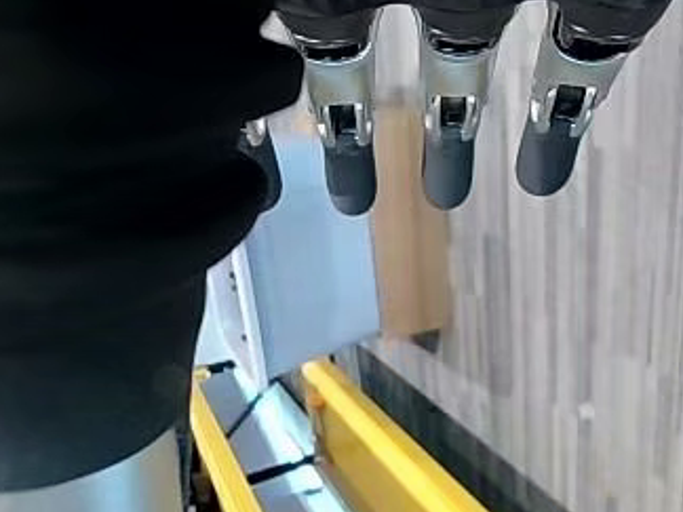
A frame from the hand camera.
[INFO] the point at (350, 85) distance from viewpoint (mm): 157
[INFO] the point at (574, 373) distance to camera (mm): 856
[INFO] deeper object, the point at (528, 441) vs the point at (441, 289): point at (441, 289)
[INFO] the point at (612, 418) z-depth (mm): 799
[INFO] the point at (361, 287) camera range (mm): 1104
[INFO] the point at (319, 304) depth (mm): 1078
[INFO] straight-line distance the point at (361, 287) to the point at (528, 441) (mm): 363
